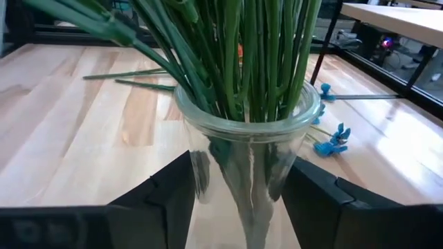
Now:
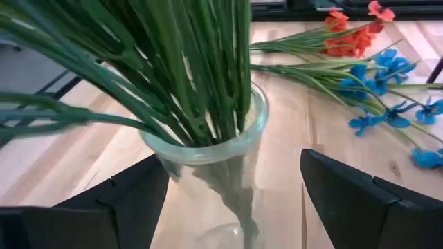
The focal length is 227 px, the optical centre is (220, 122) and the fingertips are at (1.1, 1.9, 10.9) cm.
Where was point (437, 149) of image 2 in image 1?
[328, 140]
